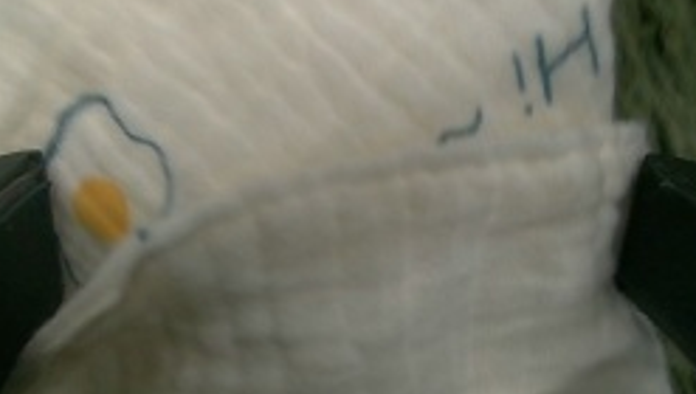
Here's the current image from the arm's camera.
i need the depth for the point at (153, 209)
[inches] A rough figure will do.
4 inches.

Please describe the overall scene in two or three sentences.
A pale, off-white fabric with a quilted texture fills most of the view, with part of it folded over. It bears a dark blue outline around a yellow-orange spot, along with some dark blue lettering, and a green textured surface is visible beside it. Dark gripper jaws appear at the left and right edges.

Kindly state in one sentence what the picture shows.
The picture shows a close view of a folded, pale printed fabric between two dark gripper jaws, over a green textured surface.

For the log: distance between the point at (469, 257) and the point at (153, 209), in inches? A rough figure will do.
2 inches.

Checking: how far is the cloth located at (294, 66) from my camera right now, in inches? A rough figure will do.
4 inches.

How distant is the cloth located at (294, 66) from the point at (26, 310), in inches? A rough figure will do.
2 inches.

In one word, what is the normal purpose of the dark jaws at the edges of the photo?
Gripping

